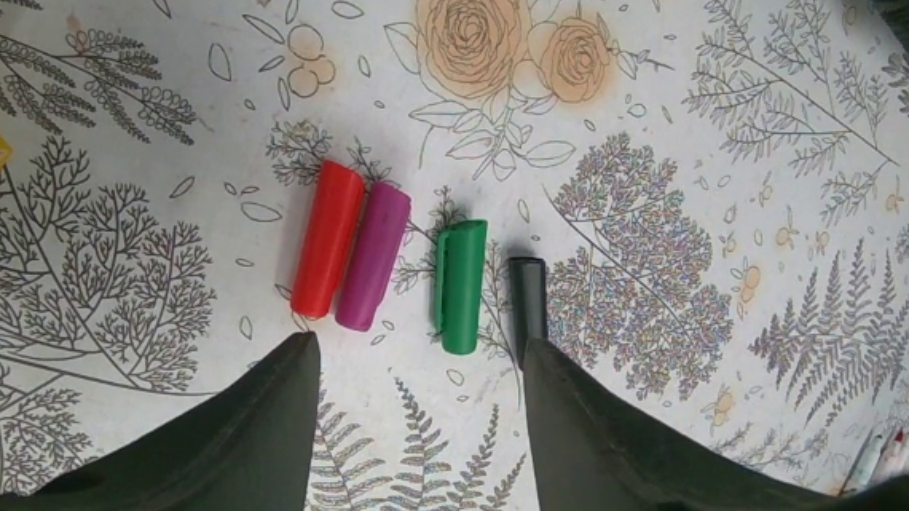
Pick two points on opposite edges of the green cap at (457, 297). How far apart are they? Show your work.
Physical size ≈ 4.1 cm
Edge pixels: (452, 353), (464, 223)
Apparent size = sqrt((464 - 452)^2 + (353 - 223)^2) = 131 px
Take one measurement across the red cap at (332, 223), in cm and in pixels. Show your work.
Physical size ≈ 4.0 cm
Edge pixels: (310, 316), (345, 169)
Apparent size = sqrt((345 - 310)^2 + (316 - 169)^2) = 151 px
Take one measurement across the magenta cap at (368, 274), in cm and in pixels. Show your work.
Physical size ≈ 4.1 cm
Edge pixels: (353, 329), (394, 186)
Apparent size = sqrt((394 - 353)^2 + (329 - 186)^2) = 149 px
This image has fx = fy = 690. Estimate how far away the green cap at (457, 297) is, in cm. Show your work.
Distance = focal length * physical size / apparent size = 690 * 4.1 / 131 = 21.6 cm
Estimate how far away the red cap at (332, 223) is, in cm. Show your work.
Distance = focal length * physical size / apparent size = 690 * 4.0 / 151 = 18.3 cm
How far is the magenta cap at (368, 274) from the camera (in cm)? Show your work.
Distance = focal length * physical size / apparent size = 690 * 4.1 / 149 = 19.0 cm
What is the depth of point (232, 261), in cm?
17.9
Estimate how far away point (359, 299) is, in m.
0.19
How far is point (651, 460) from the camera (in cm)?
8.1
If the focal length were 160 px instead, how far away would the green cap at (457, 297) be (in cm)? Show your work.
Distance = focal length * physical size / apparent size = 160 * 4.1 / 131 = 5.0 cm
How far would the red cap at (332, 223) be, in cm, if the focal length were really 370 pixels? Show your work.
Distance = focal length * physical size / apparent size = 370 * 4.0 / 151 = 9.8 cm
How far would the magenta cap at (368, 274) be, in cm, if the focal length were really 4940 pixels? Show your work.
Distance = focal length * physical size / apparent size = 4940 * 4.1 / 149 = 135.9 cm
